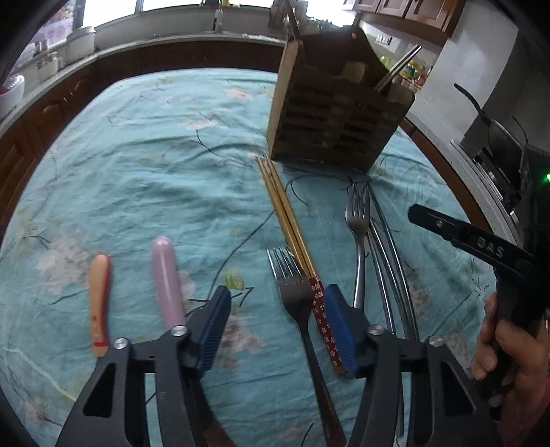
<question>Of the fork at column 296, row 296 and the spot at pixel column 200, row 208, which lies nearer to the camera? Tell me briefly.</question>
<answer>That would be the fork at column 296, row 296.</answer>
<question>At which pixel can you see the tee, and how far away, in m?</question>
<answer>I don't see a tee.</answer>
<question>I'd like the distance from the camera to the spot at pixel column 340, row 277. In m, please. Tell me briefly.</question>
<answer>Estimated at 0.173m.</answer>
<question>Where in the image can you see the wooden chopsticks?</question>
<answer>column 292, row 234</answer>
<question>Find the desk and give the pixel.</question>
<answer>column 138, row 155</answer>
